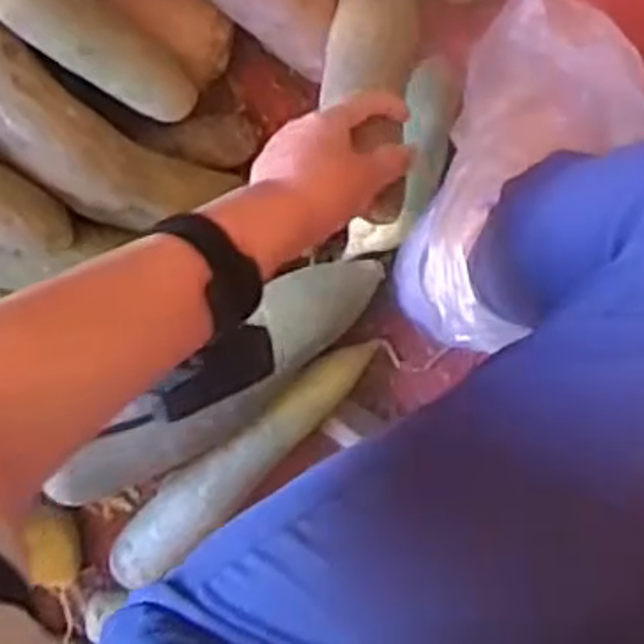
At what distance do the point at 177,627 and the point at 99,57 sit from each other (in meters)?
0.382

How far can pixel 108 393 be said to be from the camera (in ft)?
1.395

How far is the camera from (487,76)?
659 mm

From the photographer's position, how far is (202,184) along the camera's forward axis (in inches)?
27.54

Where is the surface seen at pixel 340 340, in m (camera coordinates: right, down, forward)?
(0.015, 0.012, 0.755)

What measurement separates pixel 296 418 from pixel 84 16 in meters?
0.323

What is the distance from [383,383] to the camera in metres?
0.775

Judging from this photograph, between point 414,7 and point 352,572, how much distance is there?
44.7 cm

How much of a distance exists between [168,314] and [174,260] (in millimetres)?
25

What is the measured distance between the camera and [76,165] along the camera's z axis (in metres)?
0.661

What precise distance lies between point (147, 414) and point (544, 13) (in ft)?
1.279

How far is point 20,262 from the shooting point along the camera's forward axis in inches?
26.78

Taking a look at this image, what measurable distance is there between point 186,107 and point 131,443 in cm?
23.0

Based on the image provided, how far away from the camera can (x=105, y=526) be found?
80.4 centimetres

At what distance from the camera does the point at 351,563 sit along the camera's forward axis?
0.417 meters

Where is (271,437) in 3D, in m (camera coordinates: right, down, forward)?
(-0.036, 0.082, 0.758)

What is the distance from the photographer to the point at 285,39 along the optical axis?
27.54 inches

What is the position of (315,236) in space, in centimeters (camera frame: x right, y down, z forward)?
(-0.3, -4.7, 54.3)
